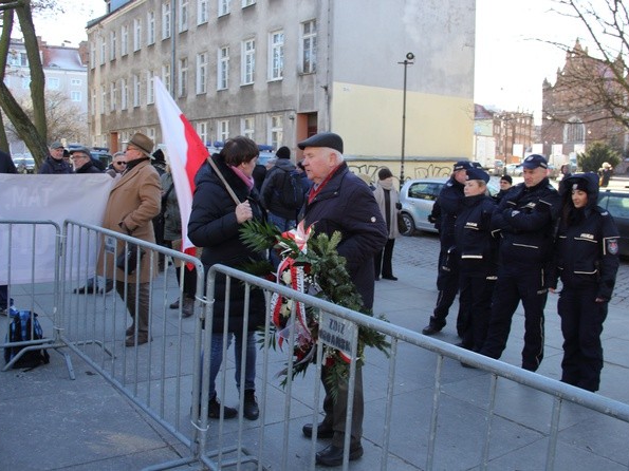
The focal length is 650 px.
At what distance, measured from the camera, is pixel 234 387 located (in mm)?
4983

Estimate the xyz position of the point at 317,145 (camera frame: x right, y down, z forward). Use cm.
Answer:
(2, -52, 371)

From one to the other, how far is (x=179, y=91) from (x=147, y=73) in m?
4.86

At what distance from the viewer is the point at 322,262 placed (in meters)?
3.20

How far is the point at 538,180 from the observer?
208 inches

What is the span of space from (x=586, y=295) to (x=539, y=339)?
0.64 m

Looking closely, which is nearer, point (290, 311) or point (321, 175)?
point (290, 311)

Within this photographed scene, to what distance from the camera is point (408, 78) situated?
27174mm

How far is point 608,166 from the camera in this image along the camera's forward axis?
2419 centimetres

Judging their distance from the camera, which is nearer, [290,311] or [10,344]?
[290,311]

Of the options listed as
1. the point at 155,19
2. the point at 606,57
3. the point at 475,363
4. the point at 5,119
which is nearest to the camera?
the point at 475,363

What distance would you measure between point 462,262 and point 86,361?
3370mm

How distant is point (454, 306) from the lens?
8428 millimetres

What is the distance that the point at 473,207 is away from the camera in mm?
5992

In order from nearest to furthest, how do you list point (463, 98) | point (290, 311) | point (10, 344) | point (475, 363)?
point (475, 363) < point (290, 311) < point (10, 344) < point (463, 98)

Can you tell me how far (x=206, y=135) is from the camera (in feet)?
103

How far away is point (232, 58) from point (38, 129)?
51.5ft

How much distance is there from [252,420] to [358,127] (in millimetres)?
22159

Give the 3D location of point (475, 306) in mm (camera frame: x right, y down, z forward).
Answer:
(1468, 652, 5938)

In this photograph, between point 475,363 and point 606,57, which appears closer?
point 475,363

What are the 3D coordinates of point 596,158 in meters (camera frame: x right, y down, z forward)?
(19.84, -5.39, 45.81)

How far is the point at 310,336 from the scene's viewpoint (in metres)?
3.07

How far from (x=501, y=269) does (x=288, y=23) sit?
22310mm
